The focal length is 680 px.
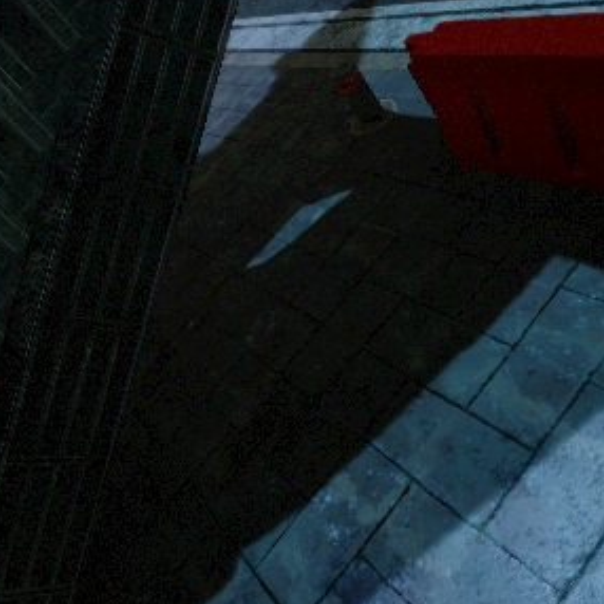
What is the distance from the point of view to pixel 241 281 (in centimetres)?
527

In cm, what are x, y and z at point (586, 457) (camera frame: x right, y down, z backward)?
(119, 62, -301)

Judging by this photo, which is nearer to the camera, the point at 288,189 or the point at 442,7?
the point at 288,189

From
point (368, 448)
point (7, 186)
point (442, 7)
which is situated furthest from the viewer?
point (442, 7)

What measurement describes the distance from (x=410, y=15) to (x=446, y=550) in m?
5.46

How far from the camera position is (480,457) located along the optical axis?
10.8ft

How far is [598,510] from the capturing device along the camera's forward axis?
2865 millimetres

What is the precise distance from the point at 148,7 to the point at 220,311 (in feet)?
8.45

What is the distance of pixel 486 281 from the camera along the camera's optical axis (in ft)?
12.8

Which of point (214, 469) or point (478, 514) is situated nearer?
point (478, 514)

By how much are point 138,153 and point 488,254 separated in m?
2.10

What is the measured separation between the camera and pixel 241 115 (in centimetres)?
739

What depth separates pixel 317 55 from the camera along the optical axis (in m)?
7.35

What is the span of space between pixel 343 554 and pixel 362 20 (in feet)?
19.6

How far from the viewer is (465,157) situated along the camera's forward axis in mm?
4510

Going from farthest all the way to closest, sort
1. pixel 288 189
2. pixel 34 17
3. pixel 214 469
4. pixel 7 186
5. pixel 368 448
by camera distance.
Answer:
pixel 288 189 > pixel 214 469 > pixel 368 448 > pixel 7 186 > pixel 34 17

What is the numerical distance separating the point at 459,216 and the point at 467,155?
454 millimetres

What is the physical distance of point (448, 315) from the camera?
3903 millimetres

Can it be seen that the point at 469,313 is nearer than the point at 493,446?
No

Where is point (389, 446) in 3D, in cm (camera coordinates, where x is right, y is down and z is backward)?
(44, 70, -359)

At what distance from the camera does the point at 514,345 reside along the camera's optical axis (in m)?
3.54

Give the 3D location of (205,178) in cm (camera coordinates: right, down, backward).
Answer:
(-100, -131, -684)

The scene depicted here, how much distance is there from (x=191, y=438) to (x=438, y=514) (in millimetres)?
1814
